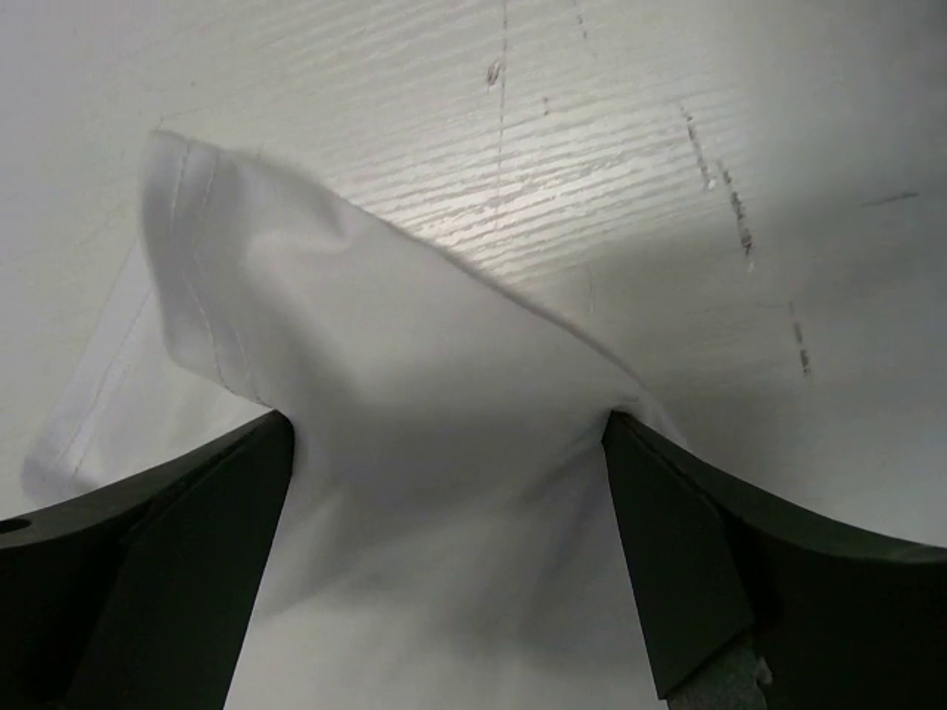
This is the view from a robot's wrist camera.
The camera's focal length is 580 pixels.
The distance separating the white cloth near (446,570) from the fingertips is 4.4 cm.
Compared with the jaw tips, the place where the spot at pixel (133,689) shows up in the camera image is lower.
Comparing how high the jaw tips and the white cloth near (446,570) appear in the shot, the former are higher.
